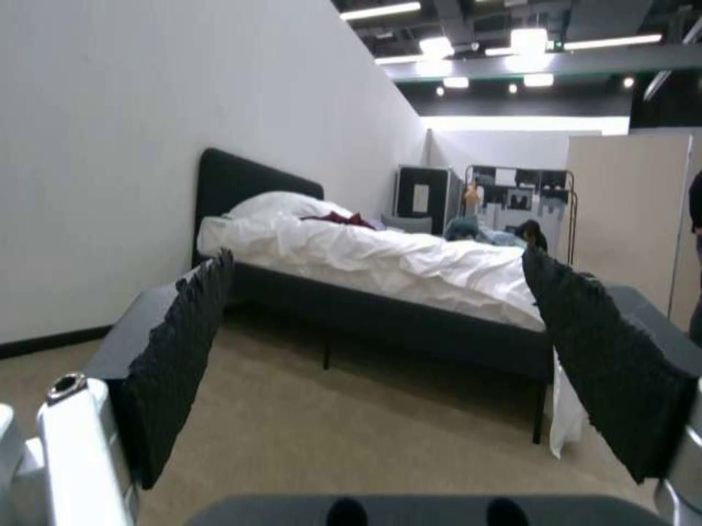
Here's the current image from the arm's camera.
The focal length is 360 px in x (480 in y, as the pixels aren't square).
Query: distance from camera to the bed near 379,271? Measure in feet. Answer in JSON.
Result: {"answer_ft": 5.4}
Query: How much distance lies between the bed near 379,271 and pixel 416,296, point to point? Measure in feet. Answer in JSON.
Result: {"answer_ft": 0.6}
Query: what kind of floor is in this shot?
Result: It's a plain tan or beige floor that looks like carpet.
Query: How far is pixel 43,345 located from pixel 331,174? Measure in feet. Answer in JSON.
Result: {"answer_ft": 8.5}
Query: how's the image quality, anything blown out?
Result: It's a bit soft, and the ceiling lights at the top are blown out.
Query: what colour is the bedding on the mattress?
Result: white
